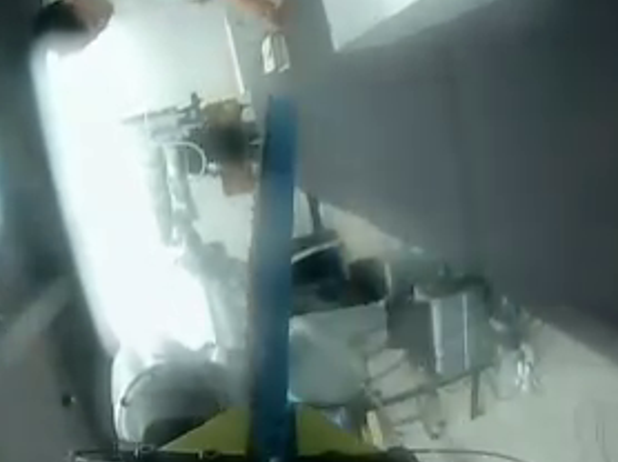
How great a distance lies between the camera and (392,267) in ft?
8.059

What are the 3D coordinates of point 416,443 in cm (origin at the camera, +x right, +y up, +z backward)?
(88.8, -170.1, -344.3)

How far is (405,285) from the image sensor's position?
224.2 cm

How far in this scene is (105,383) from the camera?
4.618 meters

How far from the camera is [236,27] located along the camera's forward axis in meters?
4.366

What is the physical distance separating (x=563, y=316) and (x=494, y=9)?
1.193 feet

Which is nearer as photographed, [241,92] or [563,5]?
[563,5]

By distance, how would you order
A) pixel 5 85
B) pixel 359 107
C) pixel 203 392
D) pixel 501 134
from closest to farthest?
pixel 203 392
pixel 501 134
pixel 359 107
pixel 5 85

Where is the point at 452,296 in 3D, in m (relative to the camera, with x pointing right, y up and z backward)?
(0.632, -0.286, -1.988)

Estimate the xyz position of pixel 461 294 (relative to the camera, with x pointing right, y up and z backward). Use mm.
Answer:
(676, -278, -1993)

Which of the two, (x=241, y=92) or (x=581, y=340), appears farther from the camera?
(x=241, y=92)

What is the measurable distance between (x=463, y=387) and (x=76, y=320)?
3883 mm

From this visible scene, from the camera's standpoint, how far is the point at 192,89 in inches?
171.51

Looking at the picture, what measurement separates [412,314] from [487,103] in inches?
64.04

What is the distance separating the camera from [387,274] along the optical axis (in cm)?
251.3

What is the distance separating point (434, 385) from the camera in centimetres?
217.3

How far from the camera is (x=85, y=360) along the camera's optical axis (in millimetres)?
4527

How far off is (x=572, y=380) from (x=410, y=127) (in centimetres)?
134.3

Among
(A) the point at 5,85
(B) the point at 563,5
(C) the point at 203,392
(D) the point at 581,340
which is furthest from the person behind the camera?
(A) the point at 5,85

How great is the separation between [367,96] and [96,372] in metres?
4.731

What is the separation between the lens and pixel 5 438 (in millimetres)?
3022

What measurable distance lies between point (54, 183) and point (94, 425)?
2.730m
